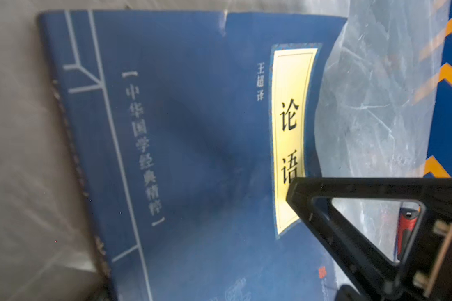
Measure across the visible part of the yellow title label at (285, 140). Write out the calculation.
True span: about 9.2 cm
Edge pixels: (277, 230), (295, 48)
Span in the image = sqrt((295 - 277)^2 + (230 - 48)^2) = 183 px
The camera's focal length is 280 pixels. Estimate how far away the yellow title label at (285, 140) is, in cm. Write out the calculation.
Distance = focal length * true span / span in the image = 280 * 9.2 / 183 = 14.1 cm
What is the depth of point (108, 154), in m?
0.087
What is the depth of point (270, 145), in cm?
14.2
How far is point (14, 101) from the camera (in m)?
0.074
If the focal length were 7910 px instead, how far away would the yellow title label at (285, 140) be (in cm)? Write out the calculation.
Distance = focal length * true span / span in the image = 7910 * 9.2 / 183 = 397.7 cm
